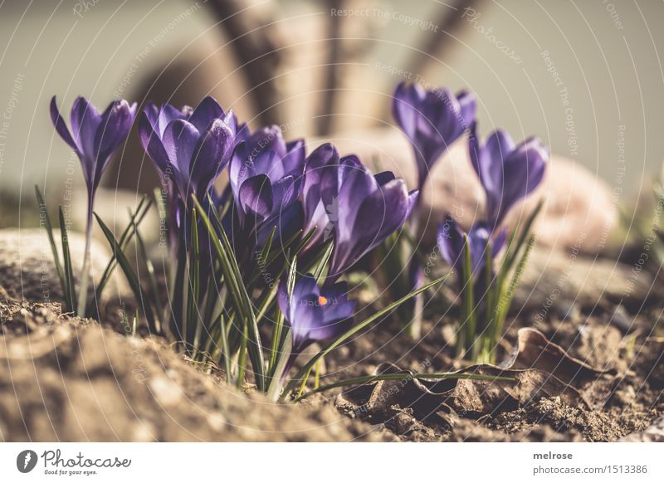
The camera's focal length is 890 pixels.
Question: how big is the rock at [463, 192] lengthwise
A) 152 mm
B) 414 mm
C) 250 mm
Answer: C) 250 mm

Question: Which object, the green leaf at [401, 378] or the rock at [463, 192], has more distance to the camera?
A) the green leaf
B) the rock
Answer: B) the rock

Question: In this picture, how far from the camera is the cluster of crocuses at [286, 229]?
A) 68 mm
B) 123 mm
C) 402 mm
D) 222 mm
Answer: C) 402 mm

Question: How long is the green leaf at [401, 378] from one end to the other?
A) 235 mm
B) 153 mm
C) 64 mm
D) 99 mm
Answer: D) 99 mm

